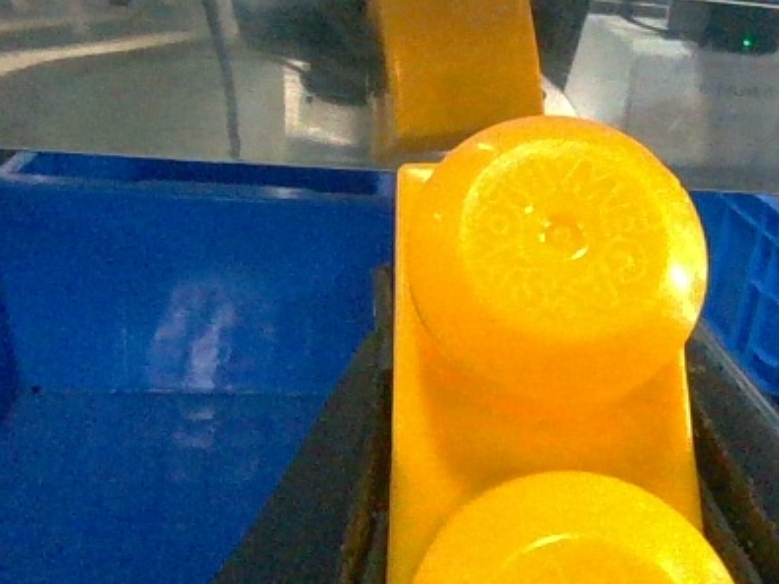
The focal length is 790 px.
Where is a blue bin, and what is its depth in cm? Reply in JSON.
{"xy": [65, 386], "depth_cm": 58.9}
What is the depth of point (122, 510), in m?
0.502
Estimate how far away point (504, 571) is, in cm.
6.1
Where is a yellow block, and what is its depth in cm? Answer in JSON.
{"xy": [551, 248], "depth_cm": 6.8}
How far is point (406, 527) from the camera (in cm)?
7.0
